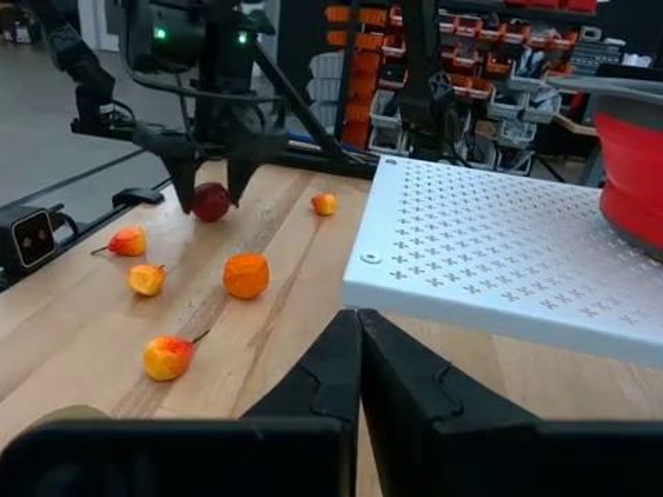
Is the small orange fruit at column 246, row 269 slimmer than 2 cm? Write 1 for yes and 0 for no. 0
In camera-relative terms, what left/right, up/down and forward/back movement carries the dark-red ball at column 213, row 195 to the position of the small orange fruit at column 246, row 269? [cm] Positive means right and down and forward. 6.0, 8.3, -13.8
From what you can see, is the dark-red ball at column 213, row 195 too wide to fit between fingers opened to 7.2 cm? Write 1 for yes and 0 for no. 0
